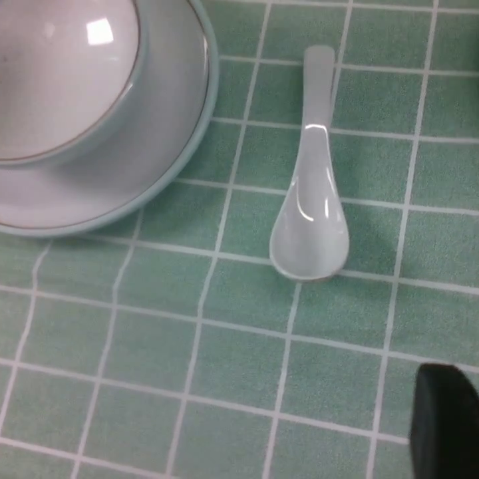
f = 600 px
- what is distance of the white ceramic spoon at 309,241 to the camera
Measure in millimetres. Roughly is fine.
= 291
